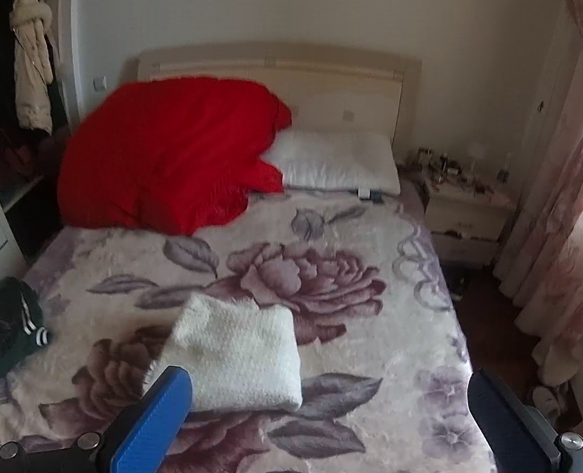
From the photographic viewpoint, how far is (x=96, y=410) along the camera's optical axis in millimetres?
591

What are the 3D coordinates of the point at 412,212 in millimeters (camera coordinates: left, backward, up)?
(-505, -1323, 108)

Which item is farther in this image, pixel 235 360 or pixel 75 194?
pixel 75 194

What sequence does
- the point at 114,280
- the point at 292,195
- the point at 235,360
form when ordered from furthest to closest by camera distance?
the point at 292,195 → the point at 114,280 → the point at 235,360

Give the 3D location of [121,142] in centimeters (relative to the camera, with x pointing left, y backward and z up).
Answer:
(69.8, -119.2, 39.7)

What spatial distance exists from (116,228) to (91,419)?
29.73 inches

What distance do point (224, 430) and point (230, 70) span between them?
1599 mm

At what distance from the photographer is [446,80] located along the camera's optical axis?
1.510m

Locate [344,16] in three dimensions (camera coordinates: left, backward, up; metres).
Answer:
(-0.231, -1.413, 1.143)

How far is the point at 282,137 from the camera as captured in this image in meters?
1.554

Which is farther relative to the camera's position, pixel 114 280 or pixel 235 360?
pixel 114 280

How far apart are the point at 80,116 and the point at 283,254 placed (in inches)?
74.35

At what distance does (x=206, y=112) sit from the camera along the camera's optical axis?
126.3 centimetres

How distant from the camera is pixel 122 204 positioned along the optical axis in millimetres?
1123

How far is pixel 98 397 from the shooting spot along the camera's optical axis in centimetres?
61.8

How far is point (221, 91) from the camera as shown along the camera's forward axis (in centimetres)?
134.4

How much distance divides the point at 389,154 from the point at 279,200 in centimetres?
59.8

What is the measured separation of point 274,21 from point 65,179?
1.250 m

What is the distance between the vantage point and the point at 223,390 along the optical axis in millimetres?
595

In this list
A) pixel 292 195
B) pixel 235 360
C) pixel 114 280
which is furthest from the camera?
pixel 292 195

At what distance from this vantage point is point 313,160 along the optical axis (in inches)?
56.85

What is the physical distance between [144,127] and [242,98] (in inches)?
17.44
